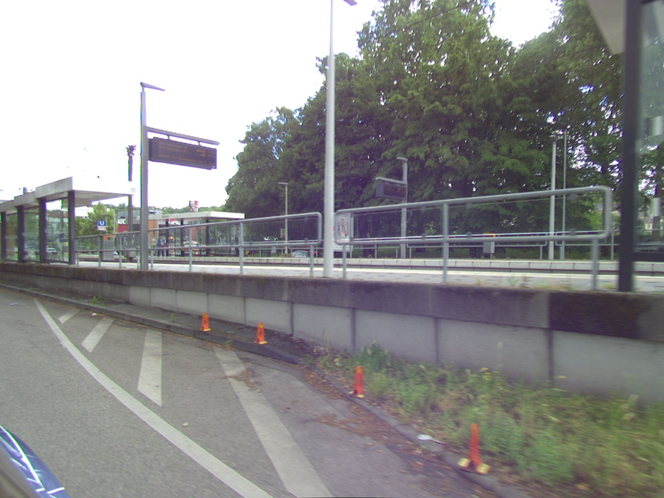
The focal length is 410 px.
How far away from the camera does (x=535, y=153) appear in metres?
22.1

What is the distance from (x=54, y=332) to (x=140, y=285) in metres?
1.79

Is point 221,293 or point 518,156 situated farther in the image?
point 518,156

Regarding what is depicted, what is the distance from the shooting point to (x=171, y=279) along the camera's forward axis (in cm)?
847

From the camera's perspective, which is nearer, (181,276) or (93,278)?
(181,276)

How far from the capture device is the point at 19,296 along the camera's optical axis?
15339 millimetres

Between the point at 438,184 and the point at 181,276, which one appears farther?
the point at 438,184

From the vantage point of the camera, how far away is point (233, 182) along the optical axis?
45.0 m

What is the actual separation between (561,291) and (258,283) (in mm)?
4334

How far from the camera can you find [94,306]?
34.9ft

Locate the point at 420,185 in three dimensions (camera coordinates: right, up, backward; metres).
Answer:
(5.72, 3.99, -26.50)

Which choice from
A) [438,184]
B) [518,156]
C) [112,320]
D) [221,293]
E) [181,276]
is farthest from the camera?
[438,184]

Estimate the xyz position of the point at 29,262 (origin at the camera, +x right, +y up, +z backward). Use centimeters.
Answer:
(-1235, -51, -1753)

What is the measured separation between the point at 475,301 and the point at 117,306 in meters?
9.31

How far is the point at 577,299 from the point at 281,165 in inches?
1296

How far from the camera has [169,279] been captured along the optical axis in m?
8.55

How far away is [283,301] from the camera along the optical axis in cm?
619

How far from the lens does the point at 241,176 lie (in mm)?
44420

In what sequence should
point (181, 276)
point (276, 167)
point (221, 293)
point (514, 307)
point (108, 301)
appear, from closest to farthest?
1. point (514, 307)
2. point (221, 293)
3. point (181, 276)
4. point (108, 301)
5. point (276, 167)

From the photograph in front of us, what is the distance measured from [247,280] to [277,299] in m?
0.76

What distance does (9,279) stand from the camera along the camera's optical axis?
19.5 m

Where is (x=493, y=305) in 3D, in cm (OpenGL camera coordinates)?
(159, -54, -398)

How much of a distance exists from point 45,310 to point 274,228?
38698 mm
